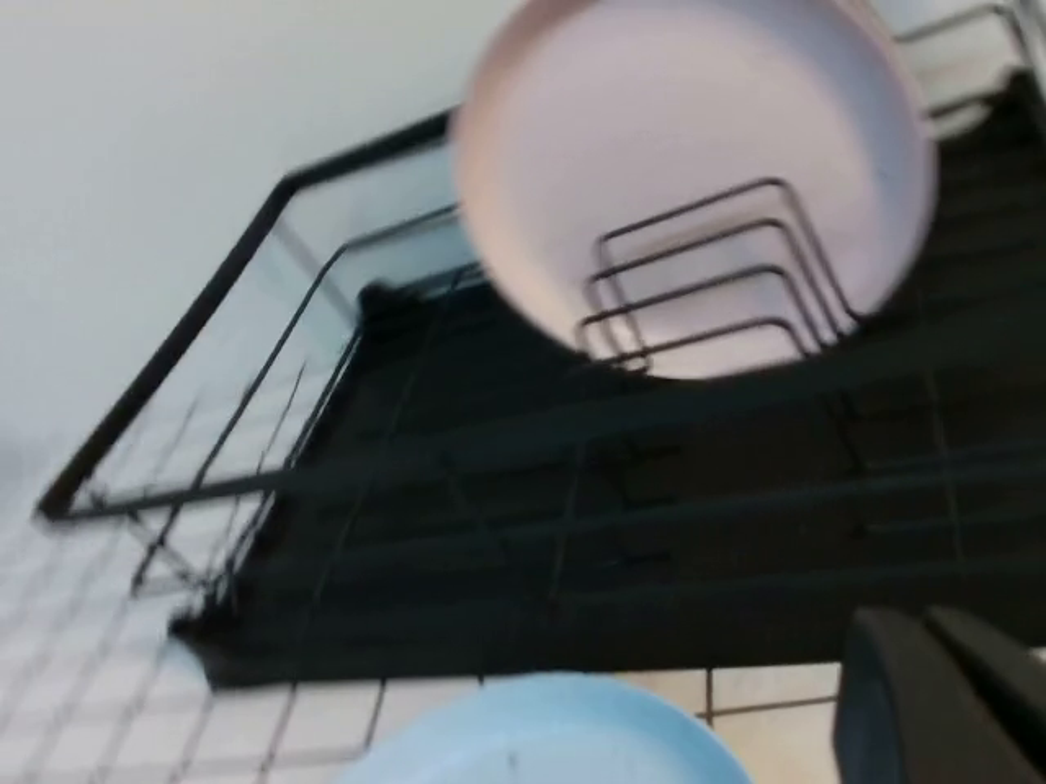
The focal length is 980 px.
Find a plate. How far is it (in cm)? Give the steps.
Pixel: (612, 113)
Edge pixels: (460, 189), (934, 189)
Size in pixels = 934 − 460 = 474 px
Physical size ≈ 20.6 cm
Distance = focal length × physical size / size in pixels = 980 × 20.6 / 474 = 42.6 cm
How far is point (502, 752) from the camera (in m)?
0.384
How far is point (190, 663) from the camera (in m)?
0.528
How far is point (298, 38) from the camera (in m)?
0.567
